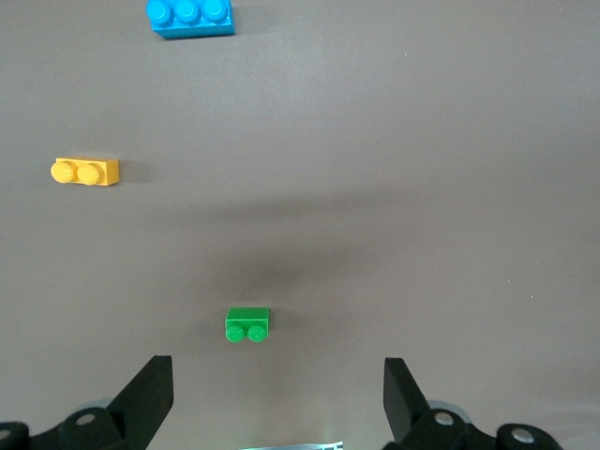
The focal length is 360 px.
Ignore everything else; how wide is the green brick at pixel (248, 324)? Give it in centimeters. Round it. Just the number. 5
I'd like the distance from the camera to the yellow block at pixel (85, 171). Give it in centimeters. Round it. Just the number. 45
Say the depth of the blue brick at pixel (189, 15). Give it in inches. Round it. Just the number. 16
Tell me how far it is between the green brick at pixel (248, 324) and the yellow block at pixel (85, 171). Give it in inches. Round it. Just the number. 12
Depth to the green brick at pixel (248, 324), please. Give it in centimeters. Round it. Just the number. 55
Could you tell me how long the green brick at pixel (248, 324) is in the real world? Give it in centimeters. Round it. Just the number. 7
